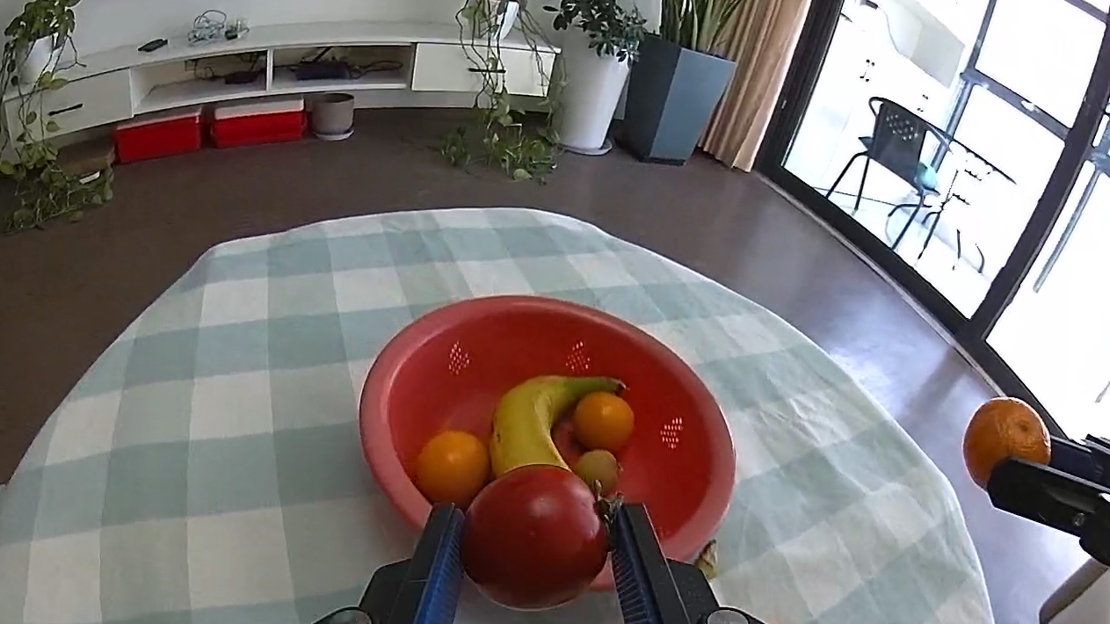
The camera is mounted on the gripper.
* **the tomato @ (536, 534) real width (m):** 0.031
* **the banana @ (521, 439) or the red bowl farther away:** red bowl
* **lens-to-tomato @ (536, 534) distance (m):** 0.105
